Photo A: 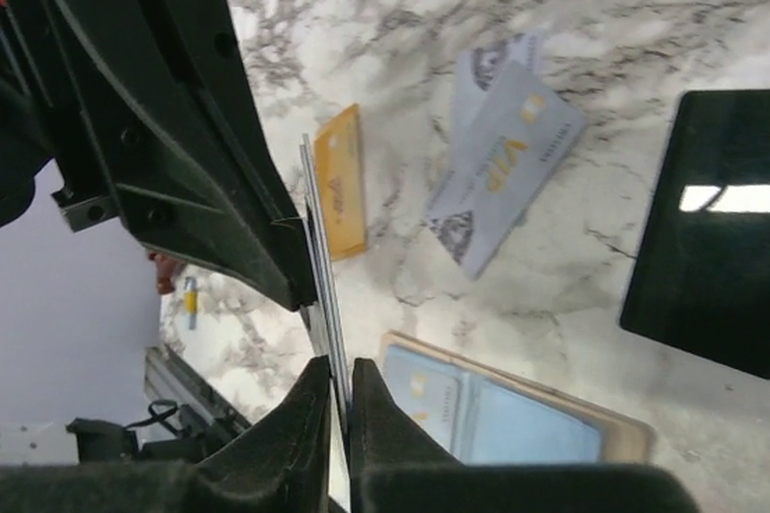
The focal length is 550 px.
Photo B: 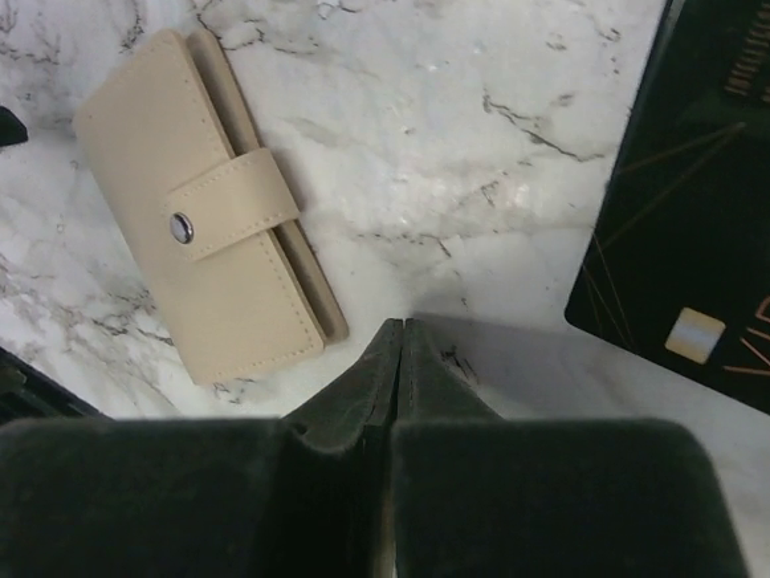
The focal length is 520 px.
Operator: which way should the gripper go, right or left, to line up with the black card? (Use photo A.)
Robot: Right
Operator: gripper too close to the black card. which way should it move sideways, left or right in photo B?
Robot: Left
